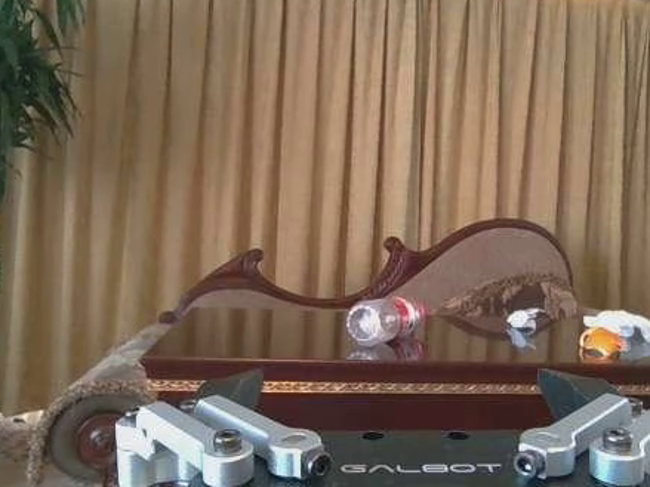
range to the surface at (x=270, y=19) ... 2.85 metres.
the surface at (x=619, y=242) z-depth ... 3.01 metres.
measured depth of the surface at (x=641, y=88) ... 3.11 metres.
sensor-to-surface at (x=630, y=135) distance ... 3.10 metres.
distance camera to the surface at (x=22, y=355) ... 2.72 metres.
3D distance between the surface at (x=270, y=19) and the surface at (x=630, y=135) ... 2.03 metres.
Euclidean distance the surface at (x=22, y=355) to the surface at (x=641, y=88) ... 3.43 metres.
